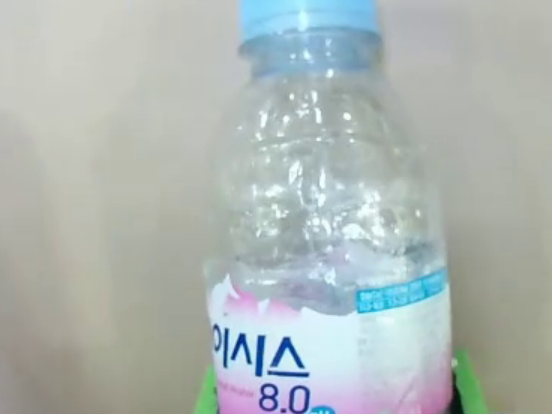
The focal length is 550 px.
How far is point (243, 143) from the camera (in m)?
0.106
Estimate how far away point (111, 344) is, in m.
0.161
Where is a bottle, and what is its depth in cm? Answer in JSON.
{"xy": [327, 276], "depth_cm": 10.0}
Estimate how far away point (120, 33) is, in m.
0.148
